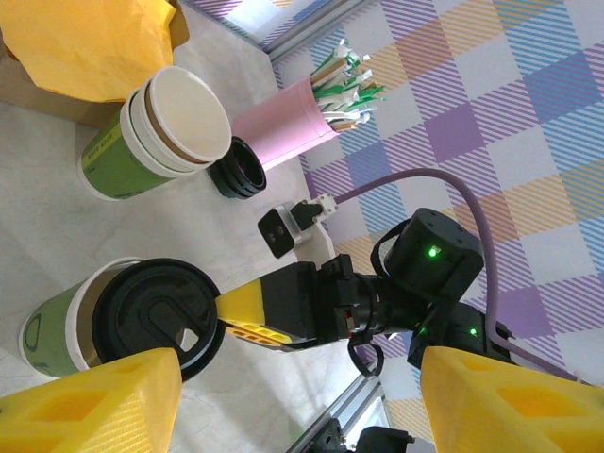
vector from the fingertips to the lid, camera axes (x right, y down, z forward), in inches? -> (-3.8, 1.0, 6.3)
Vector, fingertips to the cup, camera axes x right, y down, z forward, inches. -> (-6.4, 1.3, 5.9)
